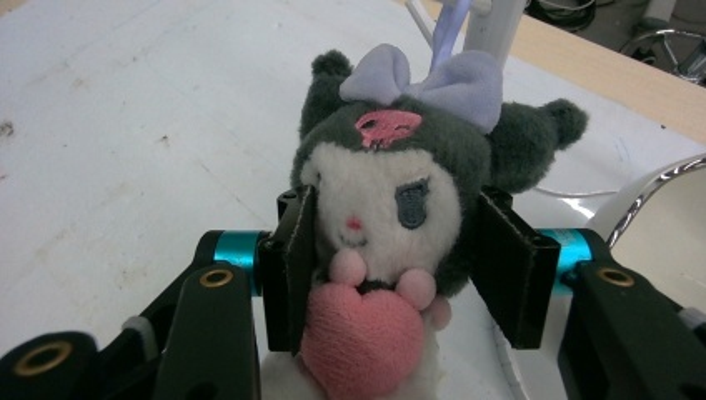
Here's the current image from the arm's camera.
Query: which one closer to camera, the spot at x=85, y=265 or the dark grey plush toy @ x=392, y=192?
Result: dark grey plush toy @ x=392, y=192
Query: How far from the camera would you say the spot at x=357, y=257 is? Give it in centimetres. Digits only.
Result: 9.0
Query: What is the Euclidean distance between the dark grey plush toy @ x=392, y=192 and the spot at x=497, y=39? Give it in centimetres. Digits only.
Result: 9.3
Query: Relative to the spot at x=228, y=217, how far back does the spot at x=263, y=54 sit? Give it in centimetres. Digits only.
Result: 7.8
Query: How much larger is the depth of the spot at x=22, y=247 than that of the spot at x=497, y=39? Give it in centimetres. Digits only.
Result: 11.9
